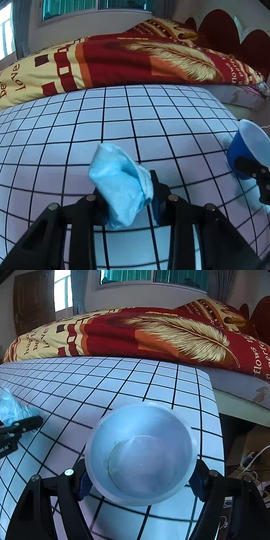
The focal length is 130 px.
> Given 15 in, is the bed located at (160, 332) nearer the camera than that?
yes
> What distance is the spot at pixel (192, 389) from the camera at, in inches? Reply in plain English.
The depth of the spot at pixel (192, 389) is 8.5 in.
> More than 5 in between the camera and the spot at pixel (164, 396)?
yes
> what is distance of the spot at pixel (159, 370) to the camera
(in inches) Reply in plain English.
From where the picture was taken, the spot at pixel (159, 370) is about 10.4 in away.
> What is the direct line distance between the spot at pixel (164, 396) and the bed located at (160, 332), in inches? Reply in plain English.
The spot at pixel (164, 396) and the bed located at (160, 332) are 7.5 in apart.
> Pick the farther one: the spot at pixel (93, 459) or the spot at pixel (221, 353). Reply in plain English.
From the camera's viewpoint, the farther of the spot at pixel (93, 459) and the spot at pixel (221, 353) is the spot at pixel (221, 353).
